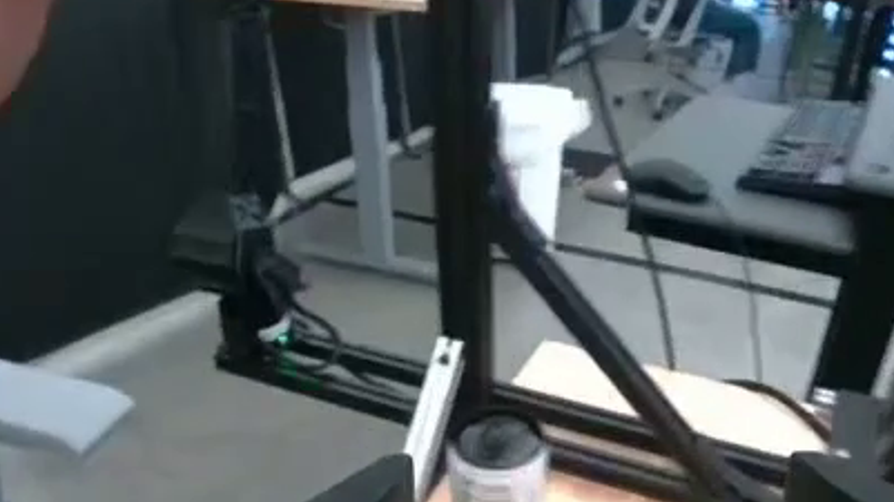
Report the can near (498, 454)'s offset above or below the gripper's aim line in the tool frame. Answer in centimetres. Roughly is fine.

14 centimeters down.

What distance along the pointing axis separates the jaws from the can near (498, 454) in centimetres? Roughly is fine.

About 27 centimeters.

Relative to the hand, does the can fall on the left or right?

Left.

